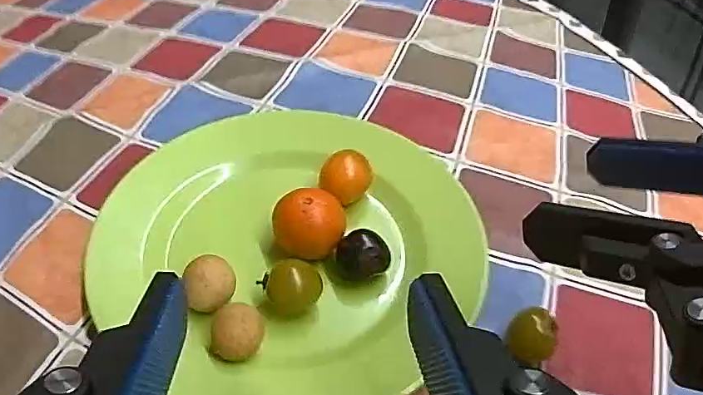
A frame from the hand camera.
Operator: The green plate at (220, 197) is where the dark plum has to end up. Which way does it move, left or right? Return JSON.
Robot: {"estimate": "left"}
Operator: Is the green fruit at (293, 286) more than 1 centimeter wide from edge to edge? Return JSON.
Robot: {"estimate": true}
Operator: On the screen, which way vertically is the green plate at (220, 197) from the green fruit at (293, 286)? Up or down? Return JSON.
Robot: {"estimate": "up"}
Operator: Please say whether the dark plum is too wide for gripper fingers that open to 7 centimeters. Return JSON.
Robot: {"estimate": false}
